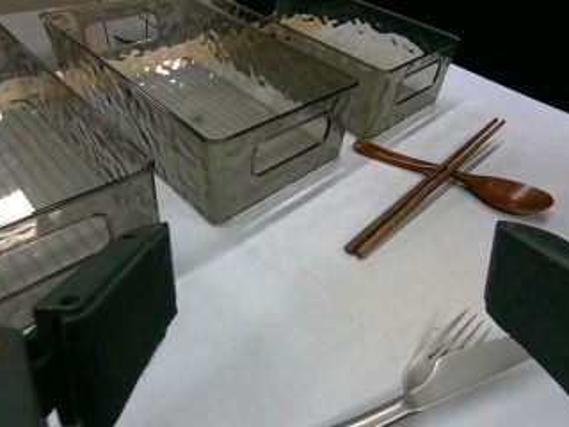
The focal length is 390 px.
Prompt: The fork at (447,346) or the spot at (457,185): which one is nearer the camera?
Response: fork at (447,346)

Prompt: At what distance from the camera does the knife at (466,372) appear? In centimeters, please. Leave out the unit.
Response: 21.0

Prompt: How much more depth does the spot at (429,255) have than the spot at (173,335)? In centimeters, please. Leave out the unit.
Response: 6.2

Prompt: how far away is the spot at (331,331) from the camera in this shot
In centimeters, please. Leave out the unit.
Response: 24.0

Prompt: Compare the depth of the spot at (13,143) and the spot at (260,239). Which is farther?
Response: spot at (13,143)

Prompt: What's the z-distance of the spot at (532,159) from the camera? In centimeters, please. Leave out the unit.
Response: 40.1

Prompt: Q: distance between the knife at (466,372) and the fork at (447,346)? In centimeters, please. Leave out the unit.
Response: 3.0

